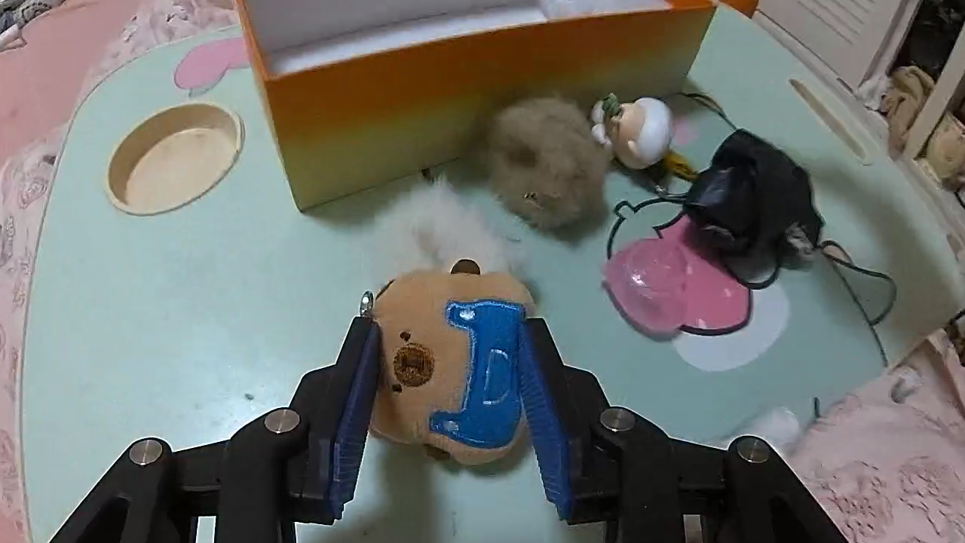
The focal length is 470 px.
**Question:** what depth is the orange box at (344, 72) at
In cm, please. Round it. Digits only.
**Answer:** 15

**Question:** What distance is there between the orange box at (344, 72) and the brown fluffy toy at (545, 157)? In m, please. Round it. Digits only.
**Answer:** 0.08

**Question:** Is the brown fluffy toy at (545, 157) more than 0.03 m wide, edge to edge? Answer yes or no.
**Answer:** Yes

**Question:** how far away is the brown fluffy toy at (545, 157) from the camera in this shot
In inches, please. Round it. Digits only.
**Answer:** 7

